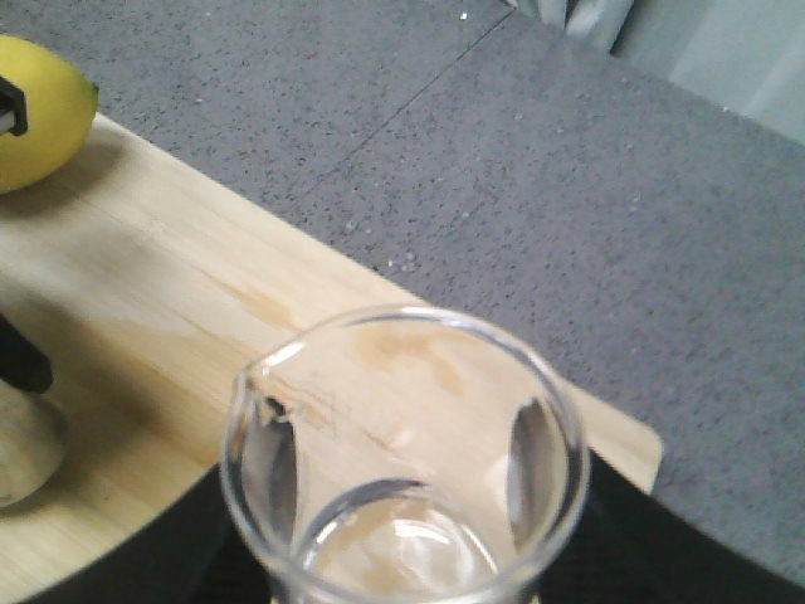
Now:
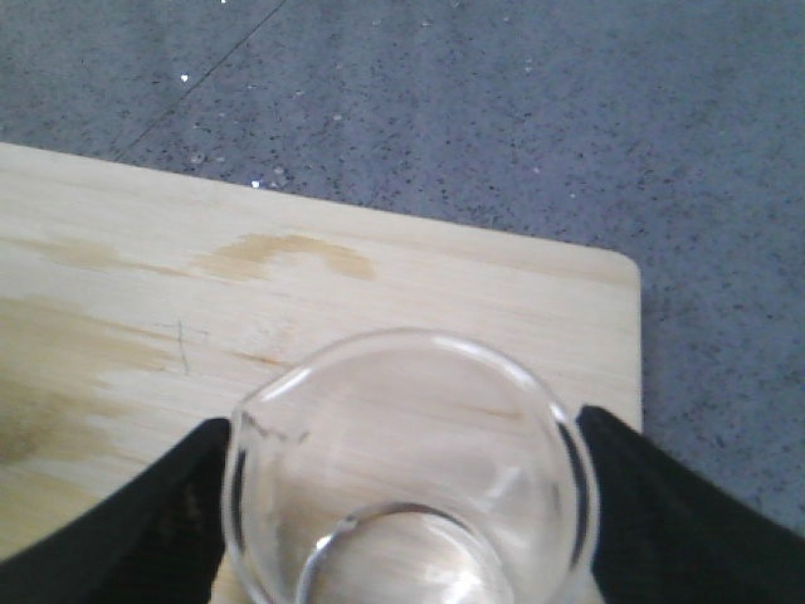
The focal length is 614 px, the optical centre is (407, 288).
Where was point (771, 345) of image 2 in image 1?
[740, 533]
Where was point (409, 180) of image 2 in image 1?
[508, 295]
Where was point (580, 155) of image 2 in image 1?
[650, 312]
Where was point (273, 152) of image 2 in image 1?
[409, 235]
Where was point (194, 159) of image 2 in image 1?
[348, 224]
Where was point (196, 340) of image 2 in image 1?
[338, 411]
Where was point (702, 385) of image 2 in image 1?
hidden
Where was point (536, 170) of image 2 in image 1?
[611, 316]
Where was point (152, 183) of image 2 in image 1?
[323, 257]
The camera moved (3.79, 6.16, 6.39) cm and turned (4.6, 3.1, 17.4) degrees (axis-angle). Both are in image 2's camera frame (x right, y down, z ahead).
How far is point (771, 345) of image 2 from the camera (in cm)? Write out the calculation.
Match in image 1: (740, 533)
Lens distortion: small
Corrected for the turn = (740, 533) rotated by (-4.6, -3.1, -17.4) degrees = (772, 475)
Disparity in y = 475 − 345 = 130 px
Pixels from centre = 475 − 288 = 187 px
Depth = (focal length × move down − pixels from centre × move ahead) / disparity = (614 × 6.16 − 187 × 6.39) / 130 = (3782.24 − 1194.93) / 130 = 2587.31 / 130 = 19.9 cm
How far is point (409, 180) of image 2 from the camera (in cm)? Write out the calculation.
Match in image 1: (508, 295)
Lens distortion: small
Corrected for the turn = (508, 295) rotated by (-4.6, -3.1, -17.4) degrees = (480, 318)
Disparity in y = 318 − 180 = 138 px
Pixels from centre = 318 − 288 = 30 px
Depth = (focal length × move down − pixels from centre × move ahead) / disparity = (614 × 6.16 − 30 × 6.39) / 138 = (3782.24 − 191.7) / 138 = 3590.54 / 138 = 26.0 cm
